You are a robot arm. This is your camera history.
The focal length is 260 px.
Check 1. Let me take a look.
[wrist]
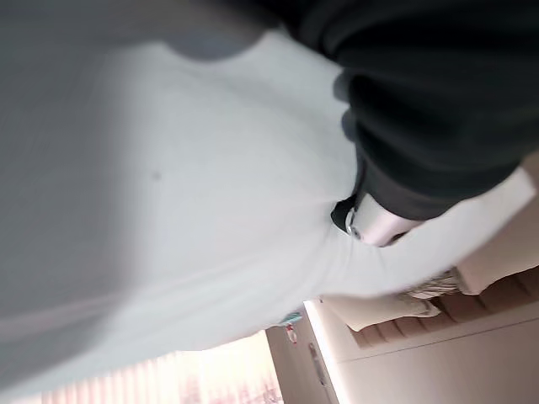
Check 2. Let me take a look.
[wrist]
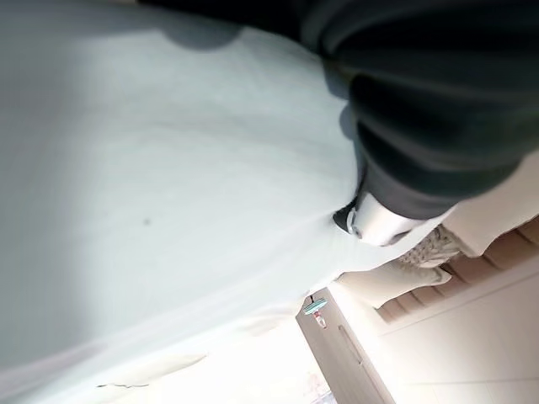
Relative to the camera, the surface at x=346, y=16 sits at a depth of 0.120 m.
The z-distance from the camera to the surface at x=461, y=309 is 1.035 m.
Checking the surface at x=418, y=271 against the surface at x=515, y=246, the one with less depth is the surface at x=515, y=246.
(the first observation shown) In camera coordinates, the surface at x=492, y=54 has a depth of 0.061 m.
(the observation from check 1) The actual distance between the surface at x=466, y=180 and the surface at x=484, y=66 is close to 0.048 m.
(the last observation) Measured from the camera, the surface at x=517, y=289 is 0.886 m away.
